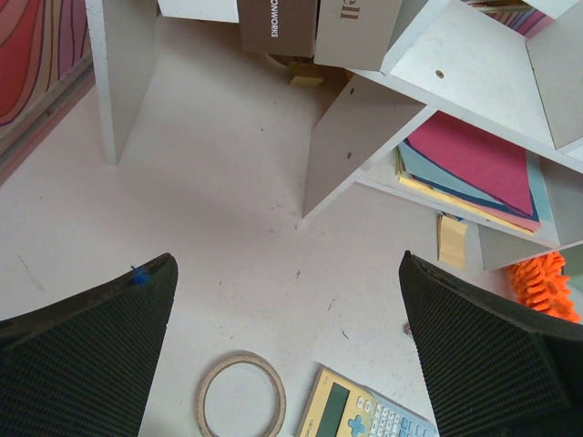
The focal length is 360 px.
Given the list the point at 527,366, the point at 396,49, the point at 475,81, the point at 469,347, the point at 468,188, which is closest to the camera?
the point at 527,366

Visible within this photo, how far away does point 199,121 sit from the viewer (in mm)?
473

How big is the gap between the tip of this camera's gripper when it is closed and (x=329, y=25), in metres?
0.139

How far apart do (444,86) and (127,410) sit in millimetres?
289

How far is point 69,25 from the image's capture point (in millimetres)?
436

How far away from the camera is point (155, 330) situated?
0.410 ft

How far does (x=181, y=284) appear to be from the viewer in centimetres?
38.6

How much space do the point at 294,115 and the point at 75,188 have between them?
31.2cm

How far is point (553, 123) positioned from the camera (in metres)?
0.316

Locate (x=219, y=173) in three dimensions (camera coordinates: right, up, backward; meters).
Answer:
(-0.092, 0.057, -0.455)

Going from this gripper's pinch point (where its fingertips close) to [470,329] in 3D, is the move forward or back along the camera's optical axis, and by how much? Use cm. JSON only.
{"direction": "back", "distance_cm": 5.8}

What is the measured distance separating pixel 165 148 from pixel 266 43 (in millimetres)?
276

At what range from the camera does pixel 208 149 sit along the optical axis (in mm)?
462

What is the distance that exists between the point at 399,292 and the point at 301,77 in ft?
1.153

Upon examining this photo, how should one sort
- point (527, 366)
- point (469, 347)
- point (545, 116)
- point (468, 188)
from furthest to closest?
1. point (468, 188)
2. point (545, 116)
3. point (469, 347)
4. point (527, 366)

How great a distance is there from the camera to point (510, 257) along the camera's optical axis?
20.97 inches

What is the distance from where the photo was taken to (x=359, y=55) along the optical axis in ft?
0.721

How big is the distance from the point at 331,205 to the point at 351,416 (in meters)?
0.262

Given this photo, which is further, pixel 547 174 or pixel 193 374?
pixel 547 174

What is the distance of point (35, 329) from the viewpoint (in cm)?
7.2

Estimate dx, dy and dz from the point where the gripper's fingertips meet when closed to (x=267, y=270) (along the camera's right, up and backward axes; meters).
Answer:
(-0.027, -0.045, -0.281)

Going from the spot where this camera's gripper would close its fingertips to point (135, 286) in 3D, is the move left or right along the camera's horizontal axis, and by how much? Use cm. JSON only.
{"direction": "left", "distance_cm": 4.6}

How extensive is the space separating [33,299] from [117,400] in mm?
303

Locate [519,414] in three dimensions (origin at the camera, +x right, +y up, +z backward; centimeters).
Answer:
(4.7, -4.1, -7.3)

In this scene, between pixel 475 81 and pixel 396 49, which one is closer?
pixel 396 49

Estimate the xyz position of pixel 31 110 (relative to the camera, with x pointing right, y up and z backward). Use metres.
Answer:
(-0.323, 0.134, -0.440)

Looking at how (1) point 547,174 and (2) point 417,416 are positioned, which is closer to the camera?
(2) point 417,416
